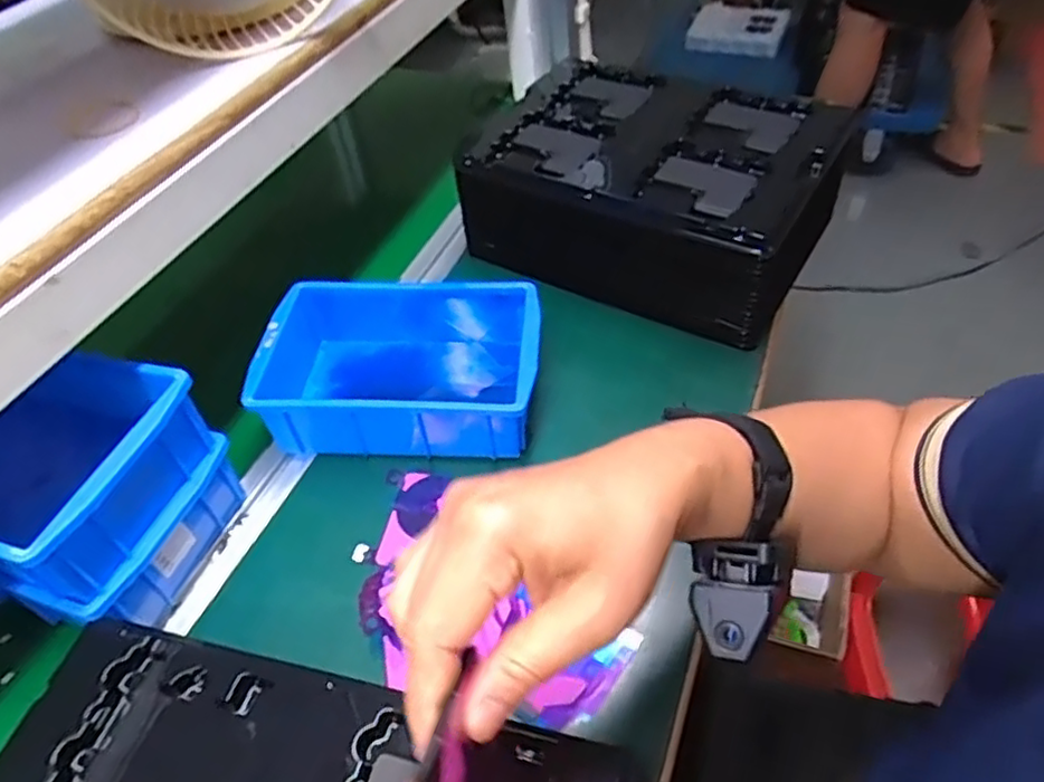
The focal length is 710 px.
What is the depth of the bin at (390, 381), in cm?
55.2
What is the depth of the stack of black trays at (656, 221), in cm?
65.8
